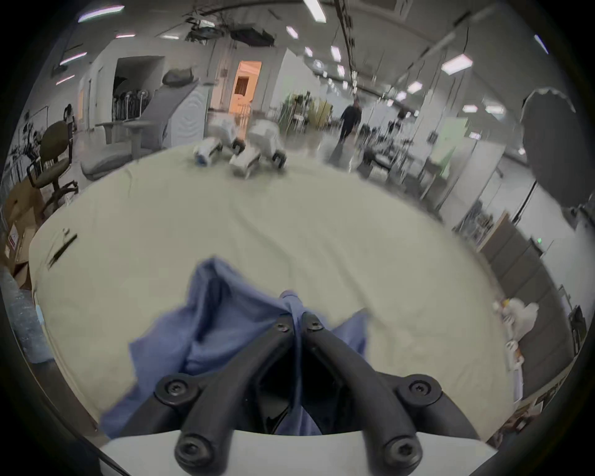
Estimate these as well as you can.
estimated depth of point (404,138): 295.4 cm
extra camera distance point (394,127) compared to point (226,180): 247.4 cm
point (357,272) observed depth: 35.5 cm
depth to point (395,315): 30.3 cm
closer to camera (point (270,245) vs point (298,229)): point (270,245)
